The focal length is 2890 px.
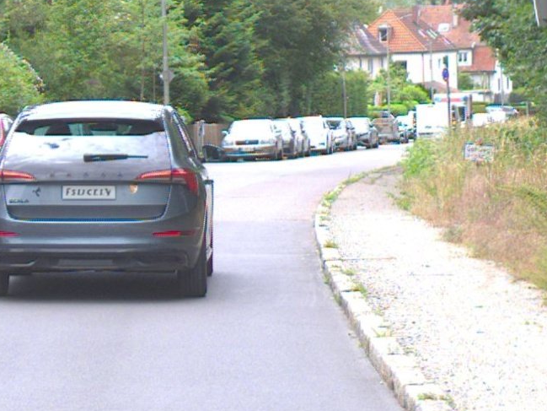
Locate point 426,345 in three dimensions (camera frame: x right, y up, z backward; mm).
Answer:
(864, -786, -16433)

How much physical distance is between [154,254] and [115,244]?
287 mm

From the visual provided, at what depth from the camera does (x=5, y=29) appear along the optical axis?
60.2 m

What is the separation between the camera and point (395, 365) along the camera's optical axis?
53.2ft

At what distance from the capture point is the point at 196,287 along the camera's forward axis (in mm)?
20871

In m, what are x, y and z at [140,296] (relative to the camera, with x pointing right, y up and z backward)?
(-1.02, -0.69, -22.06)

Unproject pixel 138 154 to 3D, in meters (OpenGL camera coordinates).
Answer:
(-0.97, 0.36, -20.62)

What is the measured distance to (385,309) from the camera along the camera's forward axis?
19.1 m

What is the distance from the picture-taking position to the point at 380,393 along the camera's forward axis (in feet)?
48.5

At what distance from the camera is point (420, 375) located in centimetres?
1465

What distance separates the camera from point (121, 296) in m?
22.1

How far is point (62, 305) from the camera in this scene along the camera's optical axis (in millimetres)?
21030

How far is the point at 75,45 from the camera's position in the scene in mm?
74318
